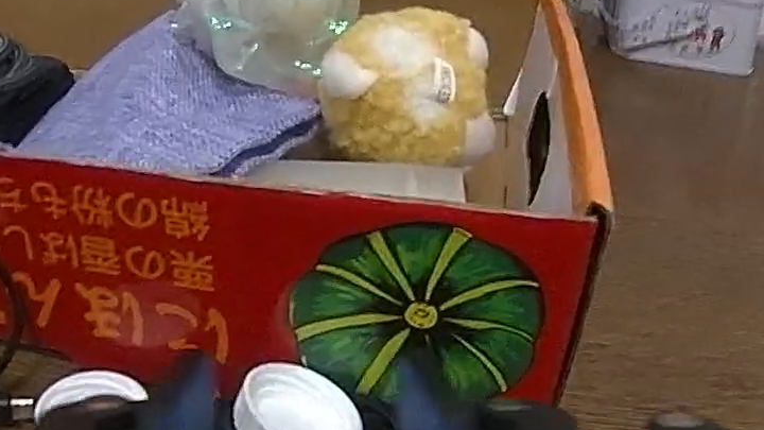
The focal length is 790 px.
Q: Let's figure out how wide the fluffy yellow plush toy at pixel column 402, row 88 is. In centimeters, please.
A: Maybe 5.2 centimeters.
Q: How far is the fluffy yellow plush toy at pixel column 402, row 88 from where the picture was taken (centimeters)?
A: That's 23.3 centimeters.
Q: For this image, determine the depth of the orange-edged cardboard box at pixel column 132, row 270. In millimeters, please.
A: I'd say 192 millimeters.
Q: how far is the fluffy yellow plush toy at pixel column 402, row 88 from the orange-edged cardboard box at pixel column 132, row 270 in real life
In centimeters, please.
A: They're about 9.6 centimeters apart.
